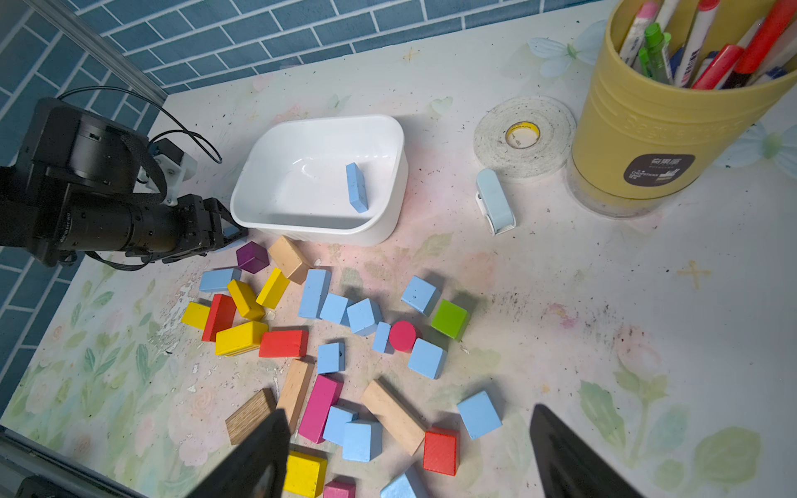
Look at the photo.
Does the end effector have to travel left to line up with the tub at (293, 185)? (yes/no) yes
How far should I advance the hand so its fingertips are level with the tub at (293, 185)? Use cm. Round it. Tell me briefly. Approx. 41 centimeters.
